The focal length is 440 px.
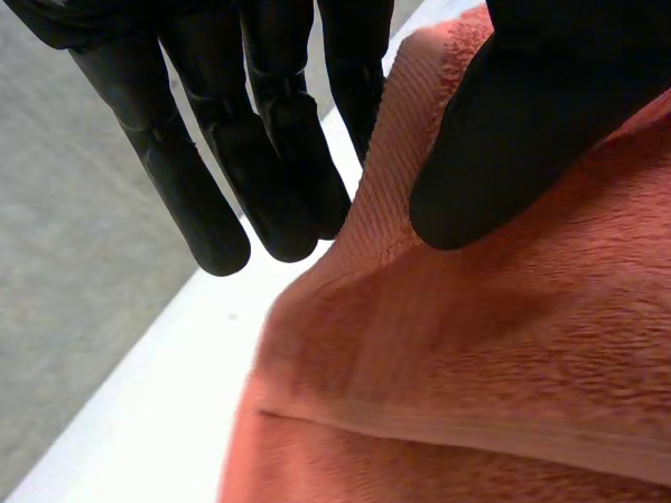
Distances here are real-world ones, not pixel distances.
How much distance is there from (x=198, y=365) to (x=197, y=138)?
32.7cm

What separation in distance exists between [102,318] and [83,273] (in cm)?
5.3

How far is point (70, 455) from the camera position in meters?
0.384

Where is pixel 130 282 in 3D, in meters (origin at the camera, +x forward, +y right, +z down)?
(0.502, -0.235, 0.036)

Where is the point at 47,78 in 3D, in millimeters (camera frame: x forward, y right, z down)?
(466, -305, -183)

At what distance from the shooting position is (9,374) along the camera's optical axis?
0.436m

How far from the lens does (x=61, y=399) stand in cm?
45.9

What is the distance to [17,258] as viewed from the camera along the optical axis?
44.4 cm

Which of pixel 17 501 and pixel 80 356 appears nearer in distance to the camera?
pixel 17 501

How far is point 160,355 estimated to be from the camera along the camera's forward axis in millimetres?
400

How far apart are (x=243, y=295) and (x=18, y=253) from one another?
26.2 cm

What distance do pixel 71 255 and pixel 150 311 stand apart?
104mm

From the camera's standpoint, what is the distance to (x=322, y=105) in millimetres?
658

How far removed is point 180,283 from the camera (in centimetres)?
53.3

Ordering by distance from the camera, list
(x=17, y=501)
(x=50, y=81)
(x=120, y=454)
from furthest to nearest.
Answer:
(x=50, y=81)
(x=17, y=501)
(x=120, y=454)

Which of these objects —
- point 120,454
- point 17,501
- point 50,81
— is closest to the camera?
point 120,454

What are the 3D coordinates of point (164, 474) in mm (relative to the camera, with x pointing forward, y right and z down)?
(246, -97, 127)

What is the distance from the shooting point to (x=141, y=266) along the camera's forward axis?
51.0 centimetres

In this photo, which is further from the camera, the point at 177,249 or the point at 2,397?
the point at 177,249

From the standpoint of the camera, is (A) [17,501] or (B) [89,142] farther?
(B) [89,142]

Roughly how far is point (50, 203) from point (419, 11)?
2.035 ft

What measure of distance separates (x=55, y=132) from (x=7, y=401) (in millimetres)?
280

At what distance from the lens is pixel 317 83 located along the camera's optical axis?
65.5cm
